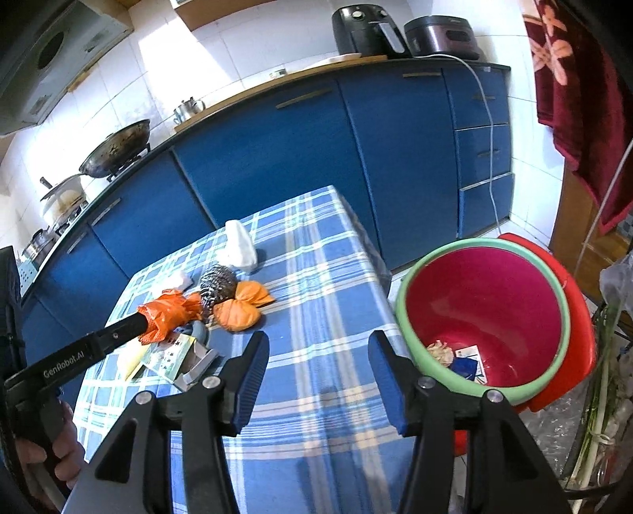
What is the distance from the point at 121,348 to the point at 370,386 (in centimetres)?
39.6

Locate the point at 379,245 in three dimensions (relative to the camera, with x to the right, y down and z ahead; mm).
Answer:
(224, -104, 842)

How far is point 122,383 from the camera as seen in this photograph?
23.8 cm

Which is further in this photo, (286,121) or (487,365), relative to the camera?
(286,121)

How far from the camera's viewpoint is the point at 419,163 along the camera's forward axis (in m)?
0.678

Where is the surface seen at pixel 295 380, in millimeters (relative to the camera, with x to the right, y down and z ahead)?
(-18, 88, 187)

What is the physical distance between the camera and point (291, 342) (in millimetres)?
217

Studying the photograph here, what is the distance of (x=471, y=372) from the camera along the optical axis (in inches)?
13.95

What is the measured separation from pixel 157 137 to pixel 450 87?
3.921ft

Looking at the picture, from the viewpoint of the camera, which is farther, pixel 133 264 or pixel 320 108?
pixel 133 264

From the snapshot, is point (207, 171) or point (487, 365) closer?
point (487, 365)

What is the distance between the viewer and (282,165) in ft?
1.940

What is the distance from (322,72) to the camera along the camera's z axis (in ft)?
1.462

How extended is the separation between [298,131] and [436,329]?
56.5 cm

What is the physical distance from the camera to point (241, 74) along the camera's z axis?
2.439 ft

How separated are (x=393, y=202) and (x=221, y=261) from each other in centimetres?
60.9

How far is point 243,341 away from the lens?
23.5 centimetres
